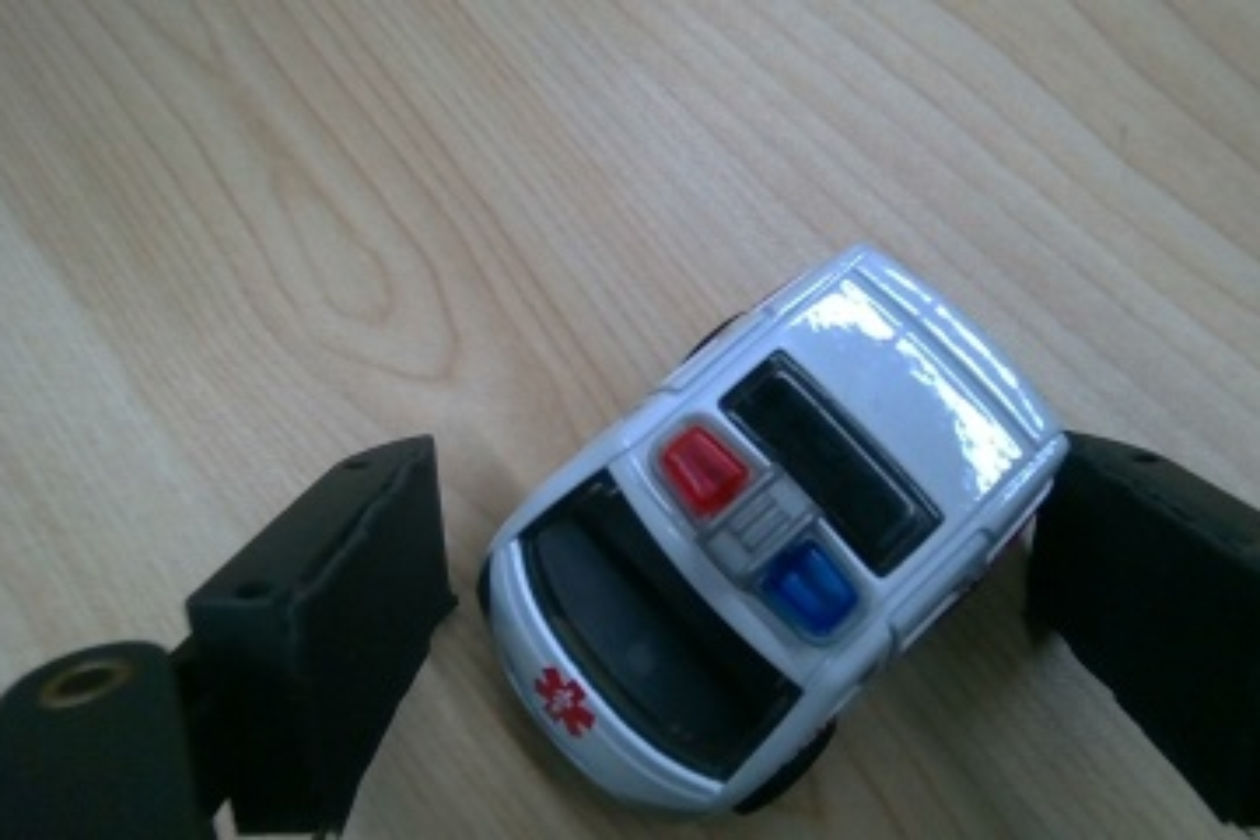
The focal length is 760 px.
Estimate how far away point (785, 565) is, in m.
0.062
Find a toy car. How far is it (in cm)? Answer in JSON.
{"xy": [747, 547], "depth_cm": 6.2}
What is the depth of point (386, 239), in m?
0.115
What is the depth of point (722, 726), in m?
0.073
